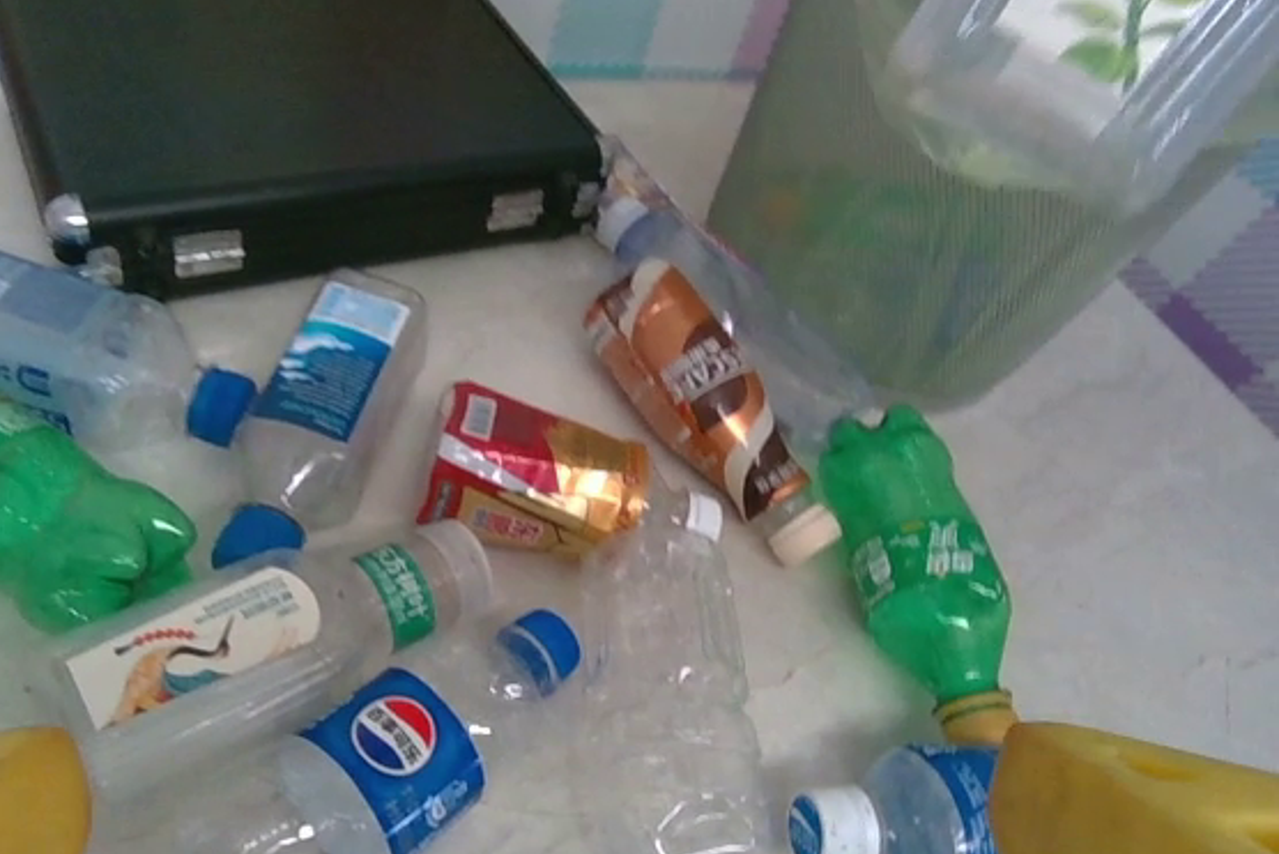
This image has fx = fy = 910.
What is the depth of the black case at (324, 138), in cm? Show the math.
Real size ≈ 29.0 cm
Edges: (22, 140), (595, 137)
Size in pixels = √((595 - 22)² + (140 - 137)²) = 573 px
Distance from the camera = focal length · real size / size in pixels = 910 · 29.0 / 573 = 46.1 cm
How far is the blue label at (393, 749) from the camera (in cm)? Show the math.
Real size ≈ 5.0 cm
Edges: (355, 696), (447, 822)
Size in pixels = √((447 - 355)² + (822 - 696)²) = 156 px
Distance from the camera = focal length · real size / size in pixels = 910 · 5.0 / 156 = 29.2 cm
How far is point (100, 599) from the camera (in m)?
0.30
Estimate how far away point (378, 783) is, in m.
0.27
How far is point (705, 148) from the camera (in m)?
0.67
